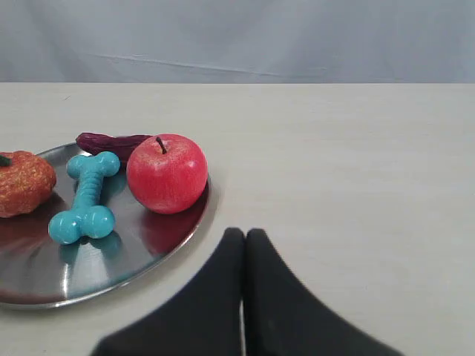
The shiny steel plate near <96, 270> lies ahead of the gripper tips, along the gripper axis, by 178 millimetres.
The turquoise bone near <85, 199> lies ahead of the gripper tips, along the gripper axis, by 242 millimetres.
The red apple near <167, 173> lies ahead of the gripper tips, along the gripper axis, by 225 millimetres.
Depth aside, aligning with the shiny steel plate near <96, 270> needs a move of 125 millimetres left and 132 millimetres down.
Relative to the end effector, the red apple near <167, 173> falls on the left.
